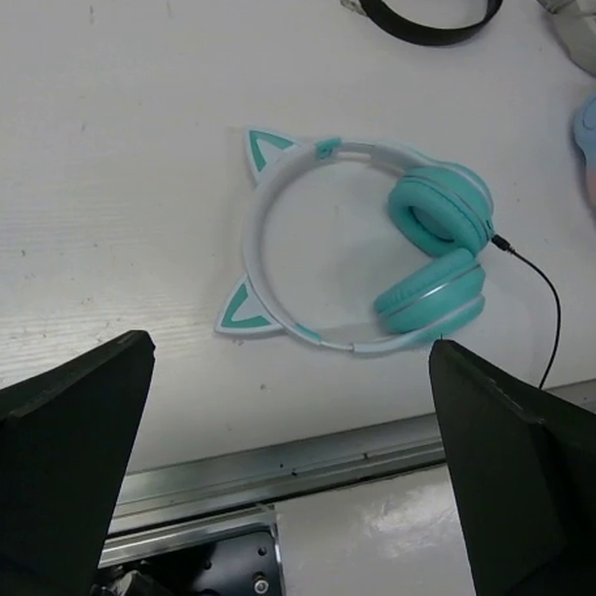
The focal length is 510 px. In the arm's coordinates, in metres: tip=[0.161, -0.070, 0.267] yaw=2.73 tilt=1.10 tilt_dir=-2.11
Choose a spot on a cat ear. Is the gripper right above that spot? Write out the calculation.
Cat ear: pixel (244, 316)
Where the gripper would land: (219, 374)
Gap right in the picture ~ 0.015 m
Gap up in the picture ~ 0.043 m
Picture right, in the arm's axes = (cos(yaw), sin(yaw)) = (cos(2.73), sin(2.73)) = (-0.916, 0.400)
Picture up, in the arm's axes = (-sin(yaw), cos(yaw)) = (-0.400, -0.916)
Move = gap right * picture right + gap up * picture up = 0.015 * (-0.916, 0.400) + 0.043 * (-0.400, -0.916) = (-0.031, -0.033) m
Goal = tip + move = (0.161, -0.070) + (-0.031, -0.033) = (0.130, -0.103) m
Length of the move = sqrt((-0.031)**2 + (-0.033)**2) = 0.045 m
Lined up (within 0.02 m)? 0.045 >= 0.02, so no
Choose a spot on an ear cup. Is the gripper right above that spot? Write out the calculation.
Ear cup: pixel (446, 286)
Where the gripper would land: (219, 374)
Gap right in the picture ~ 0.156 m
Gap up in the picture ~ 0.064 m
Picture right, in the arm's axes = (cos(yaw), sin(yaw)) = (cos(2.73), sin(2.73)) = (-0.916, 0.400)
Picture up, in the arm's axes = (-sin(yaw), cos(yaw)) = (-0.400, -0.916)
Move = gap right * picture right + gap up * picture up = 0.156 * (-0.916, 0.400) + 0.064 * (-0.400, -0.916) = (-0.168, 0.004) m
Goal = tip + move = (0.161, -0.070) + (-0.168, 0.004) = (-0.007, -0.066) m
Length of the move = sqrt((-0.168)**2 + 0.004**2) = 0.168 m
Lined up (within 0.02 m)? 0.168 >= 0.02, so no
